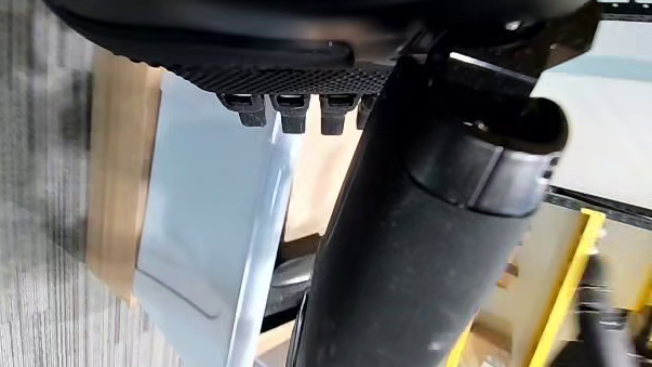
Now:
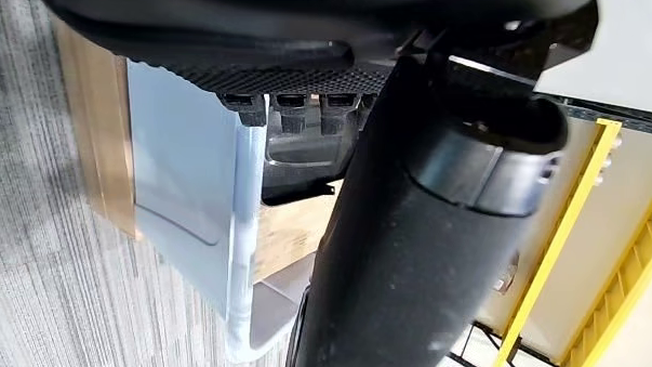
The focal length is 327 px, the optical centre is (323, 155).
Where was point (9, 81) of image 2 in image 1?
[38, 141]
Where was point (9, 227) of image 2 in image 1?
[2, 283]
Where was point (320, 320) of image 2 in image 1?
on the gripper
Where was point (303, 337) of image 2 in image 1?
on the gripper
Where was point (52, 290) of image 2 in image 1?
[29, 353]
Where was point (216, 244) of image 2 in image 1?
[218, 316]
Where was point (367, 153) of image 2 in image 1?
on the gripper
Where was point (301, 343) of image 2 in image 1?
on the gripper
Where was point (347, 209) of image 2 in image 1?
on the gripper
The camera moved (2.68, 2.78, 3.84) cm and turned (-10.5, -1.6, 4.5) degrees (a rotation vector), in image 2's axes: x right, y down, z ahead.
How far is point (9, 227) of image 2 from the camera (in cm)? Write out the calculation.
In image 1: (2, 283)
Lens distortion: small
With the camera's turn undone = (2, 283) rotated by (10.5, 1.6, -4.5) degrees = (45, 238)
Parallax in x = 45 - 9 = 36 px
Pixels from centre = 45 - 323 = -278 px
Depth = (focal length * move right - pixels from centre * move ahead) / parallax = (327 * 2.68 - (-278) * 3.84) / 36 = (876.36 - (-1067.52)) / 36 = 1943.88 / 36 = 54.0 cm
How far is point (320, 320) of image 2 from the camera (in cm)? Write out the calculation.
In image 1: it moves with the camera, so can't triangulate
Depth by eye ~ 8.5 cm
